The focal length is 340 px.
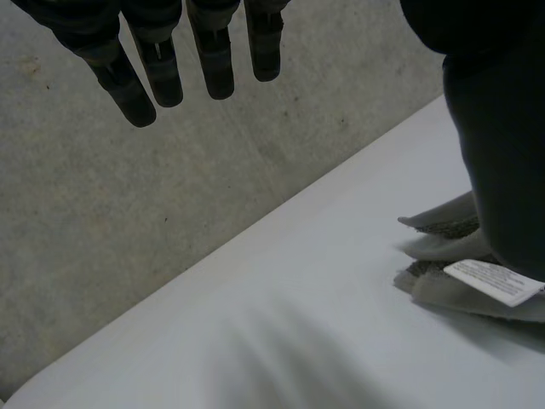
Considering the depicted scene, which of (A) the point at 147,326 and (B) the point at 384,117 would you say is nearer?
(A) the point at 147,326

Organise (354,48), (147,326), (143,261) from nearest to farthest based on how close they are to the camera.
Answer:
(147,326) < (143,261) < (354,48)

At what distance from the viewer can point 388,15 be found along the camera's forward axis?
2.478 feet

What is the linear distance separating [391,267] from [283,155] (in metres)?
0.415

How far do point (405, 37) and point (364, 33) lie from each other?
0.396ft

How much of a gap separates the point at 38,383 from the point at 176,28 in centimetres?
61.7

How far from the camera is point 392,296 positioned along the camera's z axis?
27.6cm

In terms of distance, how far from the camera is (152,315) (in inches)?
20.24

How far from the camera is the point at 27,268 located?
0.529 meters

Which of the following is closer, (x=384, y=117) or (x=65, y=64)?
(x=65, y=64)

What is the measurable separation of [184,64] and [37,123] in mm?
255

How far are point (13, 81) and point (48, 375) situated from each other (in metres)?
0.453

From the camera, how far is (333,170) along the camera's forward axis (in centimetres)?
71.5

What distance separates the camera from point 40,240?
53.3cm

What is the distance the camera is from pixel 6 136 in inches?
19.88

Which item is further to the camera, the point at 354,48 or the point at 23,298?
the point at 354,48

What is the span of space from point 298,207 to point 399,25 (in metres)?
0.515

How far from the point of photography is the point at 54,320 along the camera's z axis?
21.55 inches

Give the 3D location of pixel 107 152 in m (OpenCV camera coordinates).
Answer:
(-0.278, -0.093, 0.559)

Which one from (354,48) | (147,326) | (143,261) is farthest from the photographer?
(354,48)

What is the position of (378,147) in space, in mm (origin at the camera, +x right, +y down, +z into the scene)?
(217, -123, 690)

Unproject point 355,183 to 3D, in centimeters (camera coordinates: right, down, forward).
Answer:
(13.9, -4.0, 56.6)

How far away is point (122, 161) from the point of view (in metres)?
0.568
